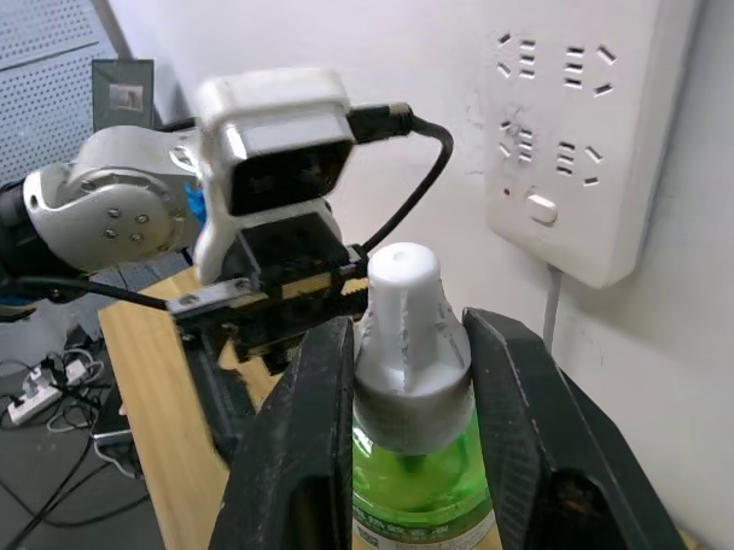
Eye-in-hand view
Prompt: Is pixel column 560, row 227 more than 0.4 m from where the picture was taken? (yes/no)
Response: No

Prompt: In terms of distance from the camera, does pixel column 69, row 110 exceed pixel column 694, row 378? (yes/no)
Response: Yes

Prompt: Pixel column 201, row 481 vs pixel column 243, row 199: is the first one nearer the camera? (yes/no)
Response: No

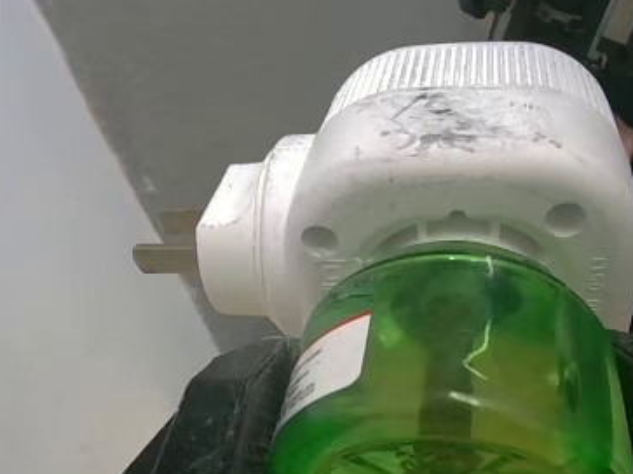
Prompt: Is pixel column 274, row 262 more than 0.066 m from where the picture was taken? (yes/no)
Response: Yes

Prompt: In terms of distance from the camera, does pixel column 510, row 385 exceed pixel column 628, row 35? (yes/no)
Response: No

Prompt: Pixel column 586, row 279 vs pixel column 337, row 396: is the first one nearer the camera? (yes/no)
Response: No

